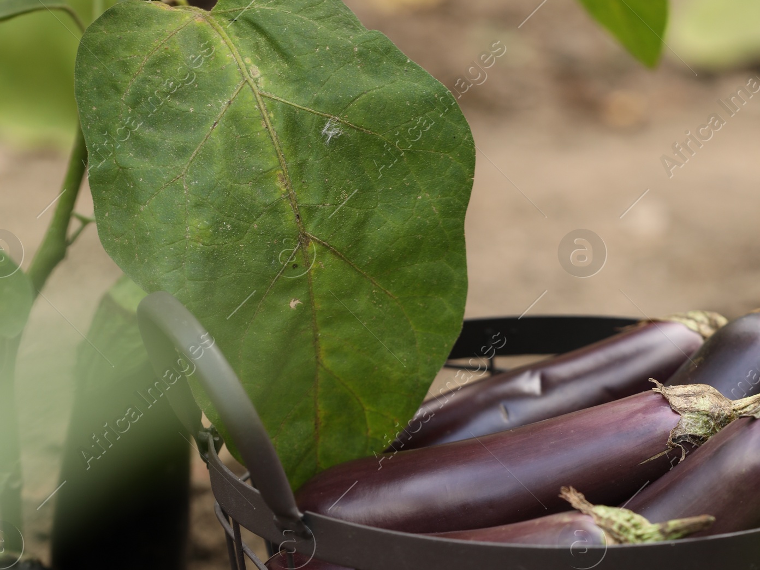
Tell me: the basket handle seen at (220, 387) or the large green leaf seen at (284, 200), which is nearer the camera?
basket handle

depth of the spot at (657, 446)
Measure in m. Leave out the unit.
0.591

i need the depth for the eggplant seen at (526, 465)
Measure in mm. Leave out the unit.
587

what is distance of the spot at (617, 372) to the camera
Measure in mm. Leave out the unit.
663

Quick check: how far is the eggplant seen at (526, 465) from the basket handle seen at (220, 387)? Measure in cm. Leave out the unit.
12.7

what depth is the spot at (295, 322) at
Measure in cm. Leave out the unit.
60.7

